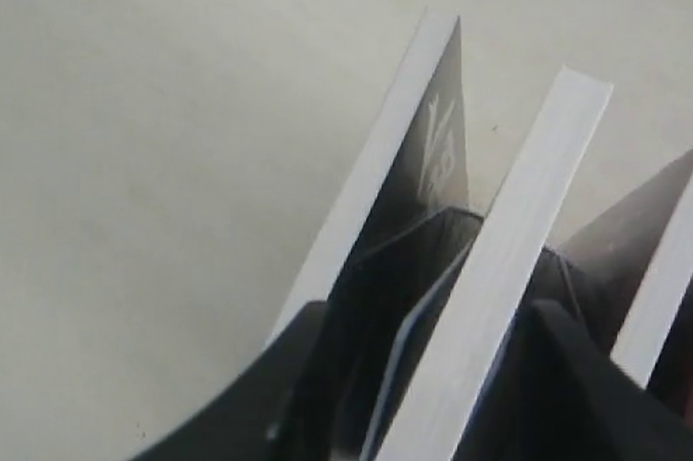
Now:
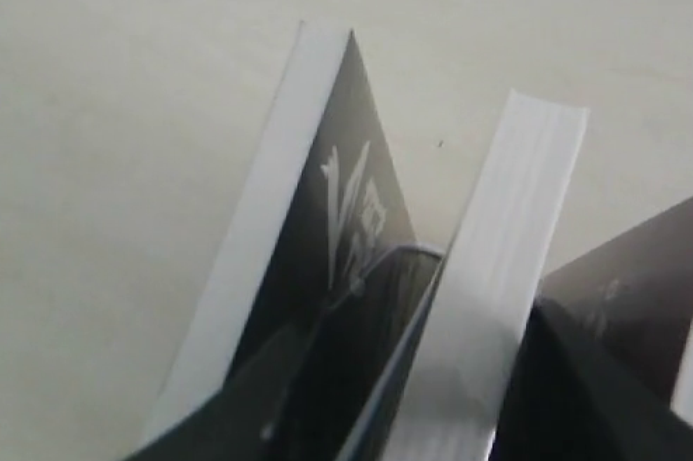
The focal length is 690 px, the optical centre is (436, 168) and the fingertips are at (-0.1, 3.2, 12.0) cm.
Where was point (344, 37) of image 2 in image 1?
[453, 19]
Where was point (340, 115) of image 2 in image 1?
[443, 74]
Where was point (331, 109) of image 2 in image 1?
[439, 69]
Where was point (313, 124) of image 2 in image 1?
[428, 74]
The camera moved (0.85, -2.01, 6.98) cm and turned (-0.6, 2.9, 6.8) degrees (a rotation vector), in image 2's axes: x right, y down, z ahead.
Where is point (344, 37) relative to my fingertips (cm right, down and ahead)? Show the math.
In image 1: (453, 19)
Lens distortion: small
Without the rotation = (453, 19) rotated by (0.6, -2.9, -6.8) degrees = (400, 12)
Disparity in x = 400 - 344 = 56 px
Pixels from centre = 400 - 436 = -36 px
Depth = (focal length · move right - pixels from centre · move ahead) / disparity = (690 · 0.85 - (-36) · 6.98) / 56 = (586.5 - (-251.28)) / 56 = 837.78 / 56 = 15.0 cm
Right of the camera = (x - centre x) · depth / focal length = (344 - 436) · 15.0 / 690 = -2.0 cm
Down from the camera = (y - centre y) · depth / focal length = (37 - 168) · 15.0 / 690 = -2.8 cm
From the fingertips = (right, down, depth) - fingertips = (-2.0, -2.8, 15.0) - (-0.1, 3.2, 12.0) = (-1.9, -6.0, 3.0) cm
Would closing now pinch that exact spot? no
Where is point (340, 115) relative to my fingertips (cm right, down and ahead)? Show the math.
In image 1: (443, 74)
Lens distortion: small
Without the rotation = (443, 74) rotated by (0.6, -2.9, -6.8) degrees = (396, 68)
Disparity in x = 396 - 340 = 56 px
Pixels from centre = 396 - 436 = -40 px
Depth = (focal length · move right - pixels from centre · move ahead) / disparity = (690 · 0.85 - (-40) · 6.98) / 56 = (586.5 - (-279.2)) / 56 = 865.7 / 56 = 15.5 cm
Right of the camera = (x - centre x) · depth / focal length = (340 - 436) · 15.5 / 690 = -2.2 cm
Down from the camera = (y - centre y) · depth / focal length = (115 - 168) · 15.5 / 690 = -1.2 cm
From the fingertips = (right, down, depth) - fingertips = (-2.2, -1.2, 15.5) - (-0.1, 3.2, 12.0) = (-2.1, -4.4, 3.5) cm
Would closing now pinch that exact spot? no
